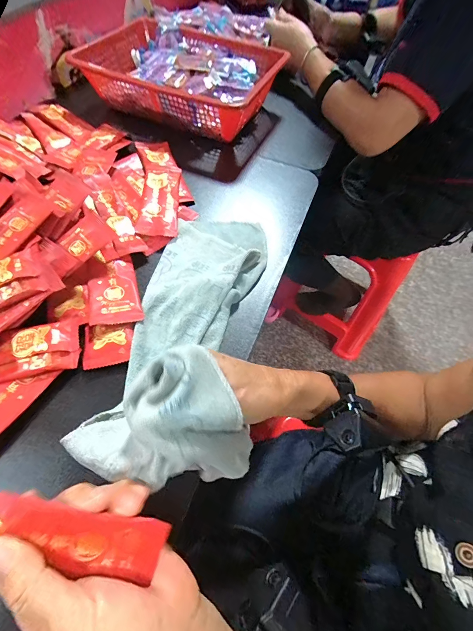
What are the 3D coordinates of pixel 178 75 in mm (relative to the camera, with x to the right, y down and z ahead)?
(-93, -383, 473)

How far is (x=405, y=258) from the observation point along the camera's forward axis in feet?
2.516

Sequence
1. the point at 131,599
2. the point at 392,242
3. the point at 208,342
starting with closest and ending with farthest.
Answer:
the point at 131,599 → the point at 208,342 → the point at 392,242

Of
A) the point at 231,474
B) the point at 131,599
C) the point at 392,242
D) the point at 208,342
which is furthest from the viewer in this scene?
the point at 392,242

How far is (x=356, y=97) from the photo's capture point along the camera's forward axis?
462 millimetres

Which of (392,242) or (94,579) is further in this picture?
(392,242)

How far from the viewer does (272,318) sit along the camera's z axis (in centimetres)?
114.8

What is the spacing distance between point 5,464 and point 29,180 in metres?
0.305

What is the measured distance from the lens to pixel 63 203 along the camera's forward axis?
12.64 inches

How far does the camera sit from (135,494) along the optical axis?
0.581 ft

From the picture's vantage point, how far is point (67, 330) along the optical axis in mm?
276

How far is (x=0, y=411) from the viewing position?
0.245m

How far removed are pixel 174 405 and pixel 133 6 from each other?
2.689ft

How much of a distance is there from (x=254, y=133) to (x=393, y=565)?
1.941 ft

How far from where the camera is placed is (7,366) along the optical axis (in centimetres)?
26.1

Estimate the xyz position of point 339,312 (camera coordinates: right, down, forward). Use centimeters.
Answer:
(33.5, -1.1, 96.8)

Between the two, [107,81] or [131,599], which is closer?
[131,599]

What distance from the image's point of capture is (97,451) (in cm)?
21.2

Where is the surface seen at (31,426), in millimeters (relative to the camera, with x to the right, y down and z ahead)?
(-171, 93, 247)

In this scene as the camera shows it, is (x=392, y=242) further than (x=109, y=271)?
Yes

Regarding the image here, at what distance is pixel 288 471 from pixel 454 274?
1436 millimetres

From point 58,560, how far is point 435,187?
0.773 m

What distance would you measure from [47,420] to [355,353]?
39.74 inches
